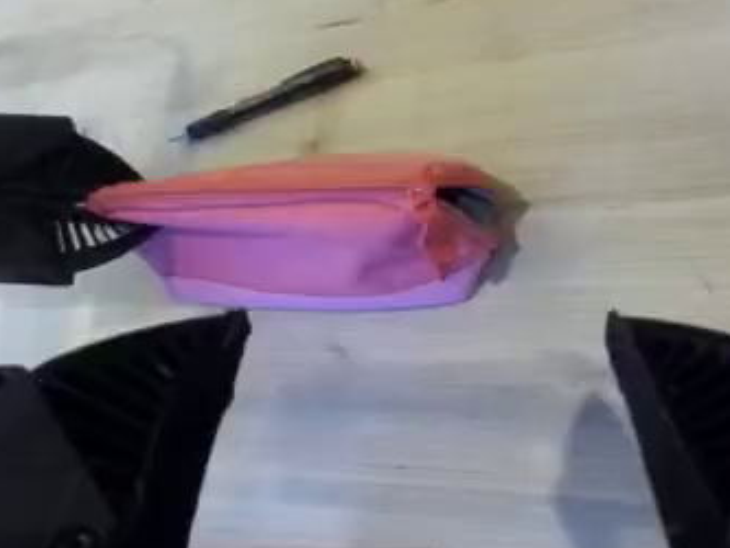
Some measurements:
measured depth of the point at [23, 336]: 0.591 metres
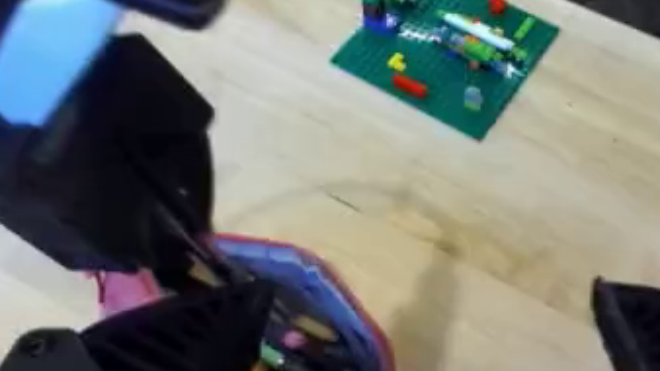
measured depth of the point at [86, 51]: 0.209 metres
